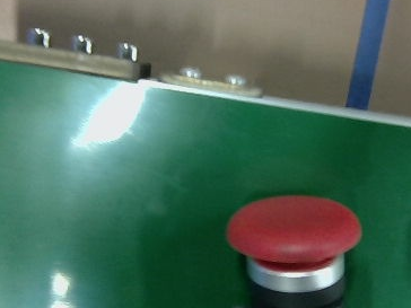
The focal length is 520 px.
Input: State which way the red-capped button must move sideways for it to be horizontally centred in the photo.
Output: left
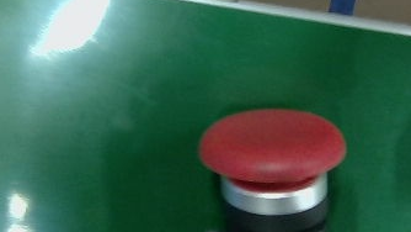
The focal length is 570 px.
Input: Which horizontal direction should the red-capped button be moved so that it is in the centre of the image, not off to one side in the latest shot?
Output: left
